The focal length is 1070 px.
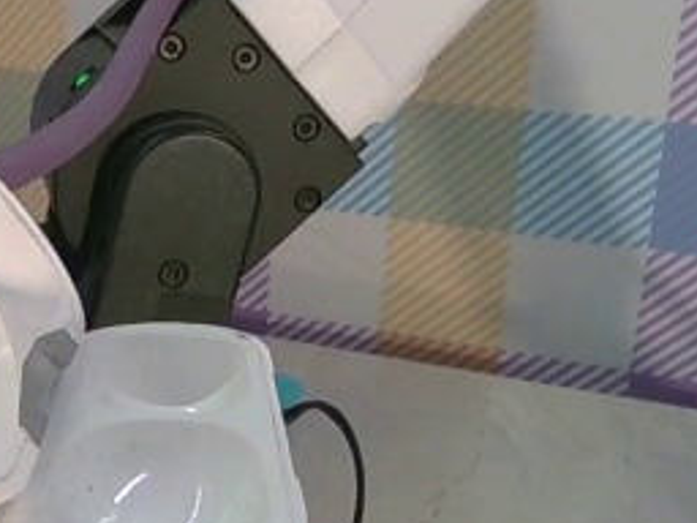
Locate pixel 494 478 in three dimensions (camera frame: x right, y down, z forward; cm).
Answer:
(7.6, 11.6, 60.8)

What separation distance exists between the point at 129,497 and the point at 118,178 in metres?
0.169

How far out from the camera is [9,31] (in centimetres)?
83.1

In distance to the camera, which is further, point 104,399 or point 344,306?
point 344,306

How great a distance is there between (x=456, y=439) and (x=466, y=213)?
20.0cm

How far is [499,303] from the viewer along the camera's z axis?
803 mm

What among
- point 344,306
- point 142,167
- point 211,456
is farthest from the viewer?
point 344,306

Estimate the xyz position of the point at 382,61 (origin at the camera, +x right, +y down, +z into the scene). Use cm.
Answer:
(0.7, -4.6, 25.1)

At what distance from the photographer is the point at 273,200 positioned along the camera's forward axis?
24.9 centimetres

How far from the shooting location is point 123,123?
0.758 ft

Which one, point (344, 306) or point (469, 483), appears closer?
point (469, 483)

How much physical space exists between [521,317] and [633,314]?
0.073 meters

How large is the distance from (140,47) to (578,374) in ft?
2.056

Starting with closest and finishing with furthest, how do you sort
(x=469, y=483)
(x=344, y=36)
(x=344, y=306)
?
(x=344, y=36) < (x=469, y=483) < (x=344, y=306)

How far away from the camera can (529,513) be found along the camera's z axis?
0.578m

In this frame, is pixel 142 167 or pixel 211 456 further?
pixel 142 167

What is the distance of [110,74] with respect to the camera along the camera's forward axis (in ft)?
0.718

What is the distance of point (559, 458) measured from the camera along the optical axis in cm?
63.6

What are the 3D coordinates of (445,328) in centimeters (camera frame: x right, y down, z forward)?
(6.7, 4.8, 81.8)

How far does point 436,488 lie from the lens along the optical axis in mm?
592

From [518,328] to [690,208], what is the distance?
5.54 inches

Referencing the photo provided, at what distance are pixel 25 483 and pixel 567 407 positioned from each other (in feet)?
2.158

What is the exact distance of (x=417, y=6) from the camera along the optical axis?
9.91 inches
